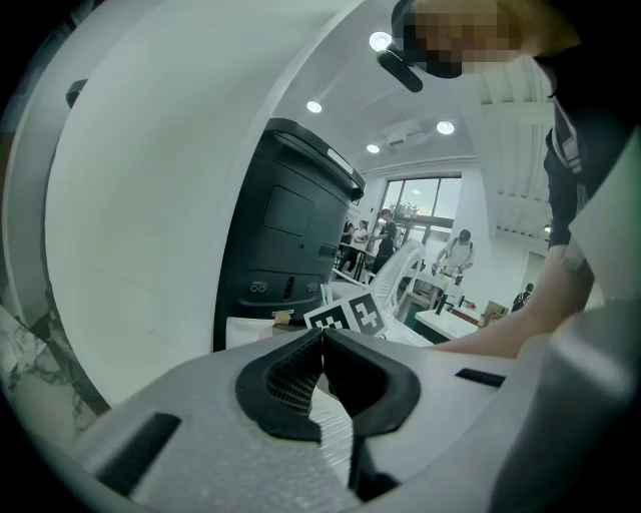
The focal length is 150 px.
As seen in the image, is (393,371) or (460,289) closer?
(393,371)

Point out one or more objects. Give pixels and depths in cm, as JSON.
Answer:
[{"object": "black machine", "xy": [289, 239], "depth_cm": 47.6}, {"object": "marker cube", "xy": [349, 317], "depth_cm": 16.3}]

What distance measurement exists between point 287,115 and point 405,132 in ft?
13.465

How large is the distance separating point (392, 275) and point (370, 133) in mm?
6205

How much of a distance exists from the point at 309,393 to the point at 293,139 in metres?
0.493

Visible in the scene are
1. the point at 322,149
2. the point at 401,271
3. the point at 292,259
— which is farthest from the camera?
the point at 401,271

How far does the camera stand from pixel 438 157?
399.4cm

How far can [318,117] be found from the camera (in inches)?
168.63

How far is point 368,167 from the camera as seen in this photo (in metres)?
6.512

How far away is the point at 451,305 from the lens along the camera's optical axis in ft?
4.569

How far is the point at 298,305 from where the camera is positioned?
1.922 ft

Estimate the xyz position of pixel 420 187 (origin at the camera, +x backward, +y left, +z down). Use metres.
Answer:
(-5.356, -4.174, -2.805)

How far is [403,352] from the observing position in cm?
6.3

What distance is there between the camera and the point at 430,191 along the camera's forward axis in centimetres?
499.2

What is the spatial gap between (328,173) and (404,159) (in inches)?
267.80

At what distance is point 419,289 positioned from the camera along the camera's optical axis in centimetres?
201.5

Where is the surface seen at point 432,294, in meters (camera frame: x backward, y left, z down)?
(-1.734, -1.507, 0.532)

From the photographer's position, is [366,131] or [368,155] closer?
[366,131]
